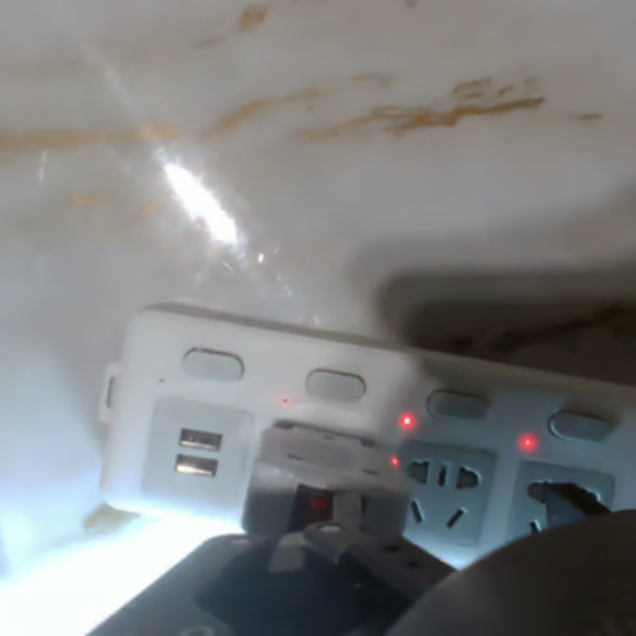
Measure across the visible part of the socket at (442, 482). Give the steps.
Physical span ≈ 3.3 cm
Opposite edges: (436, 540), (447, 445)
Span in pixels = sqrt((447 - 436)^2 + (540 - 445)^2) = 96 px
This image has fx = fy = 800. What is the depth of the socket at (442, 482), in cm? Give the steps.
Depth = focal length * physical span / span in pixels = 800 * 3.3 / 96 = 27.5 cm
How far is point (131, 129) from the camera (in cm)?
28.9
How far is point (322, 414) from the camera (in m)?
0.269
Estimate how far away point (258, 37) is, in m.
0.288
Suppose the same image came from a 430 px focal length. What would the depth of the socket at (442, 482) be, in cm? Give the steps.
Depth = focal length * physical span / span in pixels = 430 * 3.3 / 96 = 14.8 cm
